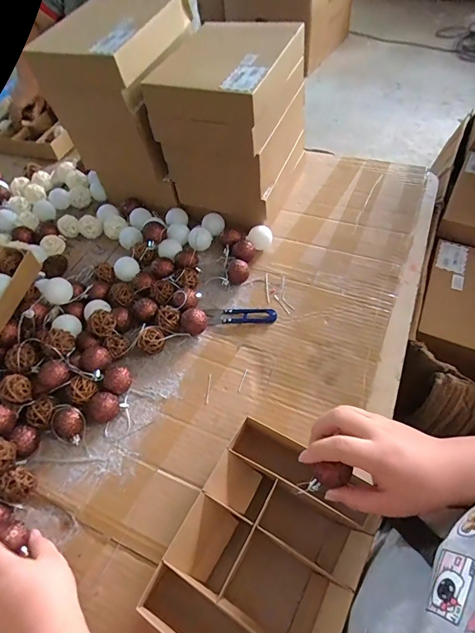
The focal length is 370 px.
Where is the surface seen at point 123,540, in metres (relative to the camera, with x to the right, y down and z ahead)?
(-0.124, 0.243, 0.404)

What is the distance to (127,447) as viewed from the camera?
460 mm

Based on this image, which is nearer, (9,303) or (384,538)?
(384,538)

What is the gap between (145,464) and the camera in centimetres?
44.7

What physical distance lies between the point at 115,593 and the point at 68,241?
0.552m

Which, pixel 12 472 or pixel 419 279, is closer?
pixel 12 472

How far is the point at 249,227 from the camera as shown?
2.131 ft

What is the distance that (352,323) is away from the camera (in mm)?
537

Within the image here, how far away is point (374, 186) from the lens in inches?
27.30

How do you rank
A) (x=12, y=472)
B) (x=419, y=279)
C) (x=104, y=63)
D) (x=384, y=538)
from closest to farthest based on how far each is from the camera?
(x=384, y=538) < (x=12, y=472) < (x=104, y=63) < (x=419, y=279)

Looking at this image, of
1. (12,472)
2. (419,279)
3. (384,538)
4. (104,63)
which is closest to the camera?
(384,538)

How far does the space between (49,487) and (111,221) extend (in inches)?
16.84

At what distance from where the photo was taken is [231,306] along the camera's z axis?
569 millimetres

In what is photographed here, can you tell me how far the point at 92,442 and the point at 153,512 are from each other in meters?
0.118

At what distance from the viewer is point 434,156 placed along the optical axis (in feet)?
7.161

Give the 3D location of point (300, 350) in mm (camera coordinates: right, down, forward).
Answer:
(87, 47, 517)

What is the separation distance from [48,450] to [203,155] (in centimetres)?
45.8

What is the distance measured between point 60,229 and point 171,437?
0.445m

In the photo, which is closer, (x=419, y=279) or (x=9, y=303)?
(x=9, y=303)

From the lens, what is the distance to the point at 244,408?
0.478 meters

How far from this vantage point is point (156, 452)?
0.454m

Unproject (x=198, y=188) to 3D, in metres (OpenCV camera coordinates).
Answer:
(-0.064, -0.212, 0.616)

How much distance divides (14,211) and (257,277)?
1.591 feet
